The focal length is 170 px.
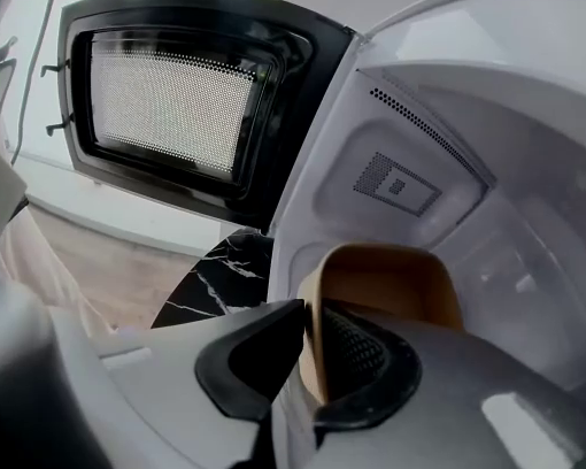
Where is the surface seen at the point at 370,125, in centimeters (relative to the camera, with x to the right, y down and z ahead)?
(6.3, -9.0, 11.9)

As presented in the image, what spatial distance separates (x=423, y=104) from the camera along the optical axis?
0.311 ft

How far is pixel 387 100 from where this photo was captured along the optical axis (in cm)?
9.8

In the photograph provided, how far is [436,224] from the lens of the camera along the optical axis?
0.22m

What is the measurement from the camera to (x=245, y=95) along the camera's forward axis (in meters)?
0.12

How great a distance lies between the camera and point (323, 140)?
0.439 ft

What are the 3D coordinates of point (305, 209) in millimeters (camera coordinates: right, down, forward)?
(13, -27, 190)

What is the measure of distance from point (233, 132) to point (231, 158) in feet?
0.09

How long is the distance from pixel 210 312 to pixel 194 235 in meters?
0.76

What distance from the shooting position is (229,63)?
103mm

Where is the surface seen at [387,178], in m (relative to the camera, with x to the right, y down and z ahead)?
(0.113, -0.066, 0.182)

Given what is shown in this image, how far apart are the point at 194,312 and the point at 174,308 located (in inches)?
0.89

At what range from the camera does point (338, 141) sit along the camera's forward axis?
13.0 cm

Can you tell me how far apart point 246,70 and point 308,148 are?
0.09m

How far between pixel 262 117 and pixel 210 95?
0.06 metres

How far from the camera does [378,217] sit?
0.22 meters

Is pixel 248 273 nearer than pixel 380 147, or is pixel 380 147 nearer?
pixel 380 147

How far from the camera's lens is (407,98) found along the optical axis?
0.309 ft

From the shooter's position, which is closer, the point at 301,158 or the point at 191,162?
the point at 301,158

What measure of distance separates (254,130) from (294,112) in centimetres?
4.3

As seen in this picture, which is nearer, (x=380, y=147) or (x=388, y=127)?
(x=388, y=127)
